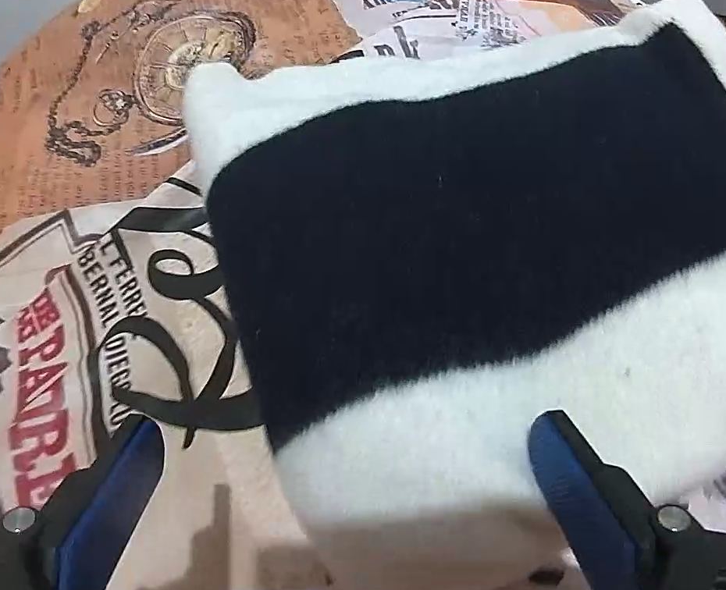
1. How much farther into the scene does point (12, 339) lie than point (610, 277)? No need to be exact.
around 123 mm
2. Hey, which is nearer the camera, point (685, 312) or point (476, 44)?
point (685, 312)
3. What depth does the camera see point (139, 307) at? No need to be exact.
around 246 mm
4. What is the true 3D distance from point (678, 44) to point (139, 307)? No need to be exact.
around 292 mm
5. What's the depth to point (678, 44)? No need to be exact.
around 141 mm
